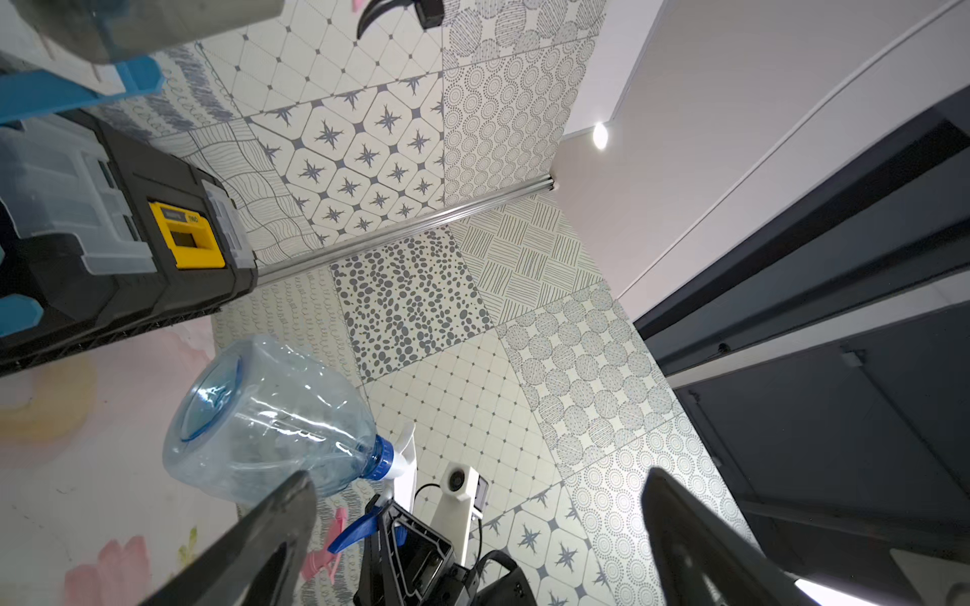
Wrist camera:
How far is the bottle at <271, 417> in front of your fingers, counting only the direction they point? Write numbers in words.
eight centimetres
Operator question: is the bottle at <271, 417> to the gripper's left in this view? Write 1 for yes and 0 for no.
1
